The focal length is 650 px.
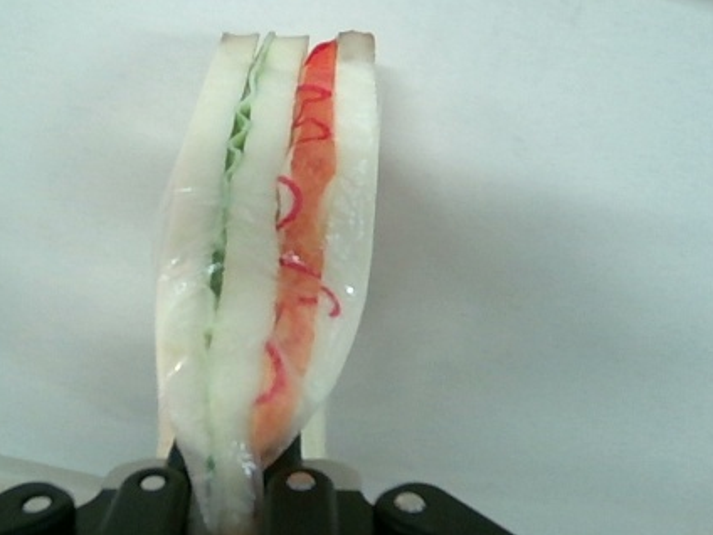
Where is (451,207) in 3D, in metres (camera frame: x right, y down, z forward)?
(0.035, -0.023, 0.246)

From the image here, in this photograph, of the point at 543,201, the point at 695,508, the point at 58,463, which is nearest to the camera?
the point at 543,201

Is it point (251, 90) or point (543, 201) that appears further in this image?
point (543, 201)

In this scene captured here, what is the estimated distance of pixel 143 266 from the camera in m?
0.246

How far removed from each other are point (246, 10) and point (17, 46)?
8.3 cm

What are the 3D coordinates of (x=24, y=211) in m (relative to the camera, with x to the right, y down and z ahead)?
(-0.126, -0.021, 0.236)

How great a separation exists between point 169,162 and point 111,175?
22 mm

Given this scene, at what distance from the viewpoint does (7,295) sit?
0.247 m

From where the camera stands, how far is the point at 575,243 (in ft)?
0.832

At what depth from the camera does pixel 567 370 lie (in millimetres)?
271

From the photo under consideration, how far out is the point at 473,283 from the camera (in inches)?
10.10

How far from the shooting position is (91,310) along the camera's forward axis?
251 millimetres

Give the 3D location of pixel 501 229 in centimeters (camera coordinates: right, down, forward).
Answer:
(5.4, -1.5, 25.0)

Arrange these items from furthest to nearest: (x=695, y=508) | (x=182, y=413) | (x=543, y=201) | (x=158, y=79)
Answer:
1. (x=695, y=508)
2. (x=543, y=201)
3. (x=158, y=79)
4. (x=182, y=413)

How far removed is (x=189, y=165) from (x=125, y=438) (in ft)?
0.552

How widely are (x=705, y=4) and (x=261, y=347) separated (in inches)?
7.87

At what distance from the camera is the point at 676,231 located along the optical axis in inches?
10.02

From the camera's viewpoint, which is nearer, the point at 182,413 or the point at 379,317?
the point at 182,413

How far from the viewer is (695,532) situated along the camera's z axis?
0.987ft

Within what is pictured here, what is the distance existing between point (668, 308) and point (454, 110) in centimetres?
11.5

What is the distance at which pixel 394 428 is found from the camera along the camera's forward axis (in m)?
0.276

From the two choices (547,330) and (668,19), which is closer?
(668,19)

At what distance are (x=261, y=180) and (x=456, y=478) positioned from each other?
190mm
